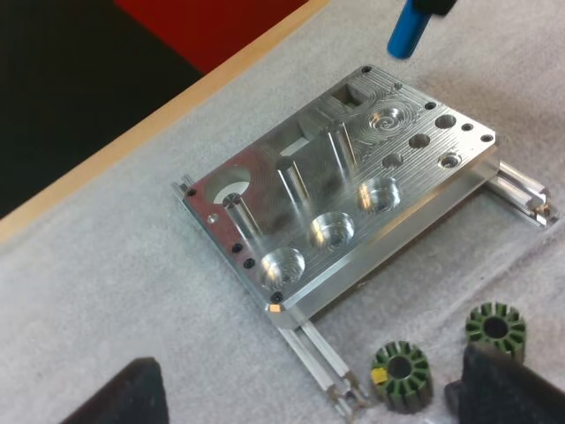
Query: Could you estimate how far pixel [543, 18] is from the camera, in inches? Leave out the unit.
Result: 23.8
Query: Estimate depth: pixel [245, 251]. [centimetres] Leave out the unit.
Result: 45.3
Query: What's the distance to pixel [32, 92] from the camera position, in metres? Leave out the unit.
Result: 0.915
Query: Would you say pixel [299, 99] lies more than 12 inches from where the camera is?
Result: Yes
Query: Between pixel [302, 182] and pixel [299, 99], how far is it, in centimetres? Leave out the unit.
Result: 21.8
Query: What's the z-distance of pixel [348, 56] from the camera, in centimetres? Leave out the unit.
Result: 67.2
